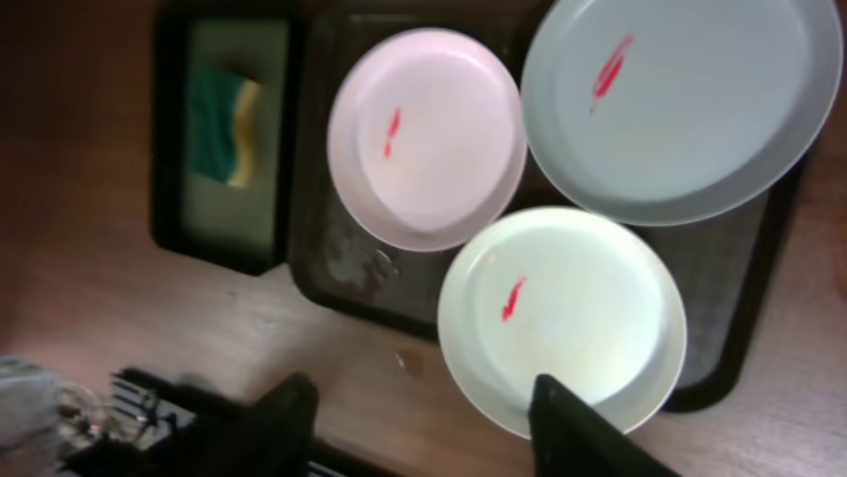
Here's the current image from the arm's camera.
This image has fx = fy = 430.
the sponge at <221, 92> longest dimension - 11 centimetres.
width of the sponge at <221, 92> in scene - 7 centimetres.
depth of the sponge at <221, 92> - 45 centimetres.
